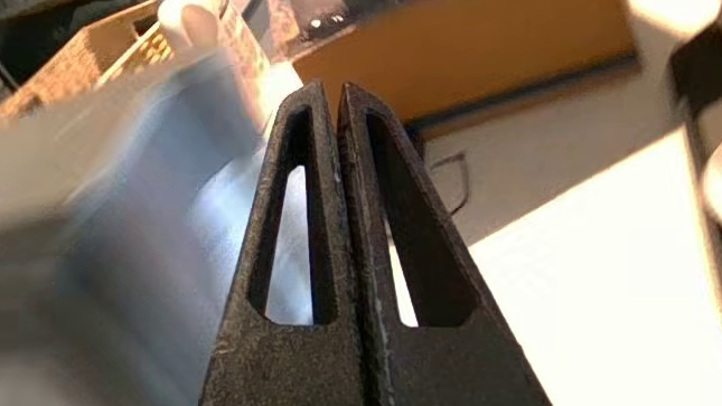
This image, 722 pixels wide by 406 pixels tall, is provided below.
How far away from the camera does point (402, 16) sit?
2.071ft

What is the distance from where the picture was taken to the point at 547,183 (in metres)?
0.59

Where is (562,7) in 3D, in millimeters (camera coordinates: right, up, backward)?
(169, 167, -622)

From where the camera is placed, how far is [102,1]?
140.0 cm

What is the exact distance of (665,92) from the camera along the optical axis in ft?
2.00

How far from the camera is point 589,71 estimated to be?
65.7 cm

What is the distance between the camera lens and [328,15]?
25.50 inches

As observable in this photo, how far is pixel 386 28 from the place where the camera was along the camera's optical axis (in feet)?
2.10

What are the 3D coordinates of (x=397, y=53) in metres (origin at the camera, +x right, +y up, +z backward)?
(0.032, 0.137, -0.657)

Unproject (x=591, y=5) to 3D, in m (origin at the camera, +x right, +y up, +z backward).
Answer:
(0.192, 0.168, -0.621)

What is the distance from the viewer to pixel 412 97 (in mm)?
687

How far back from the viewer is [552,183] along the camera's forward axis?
22.96 inches
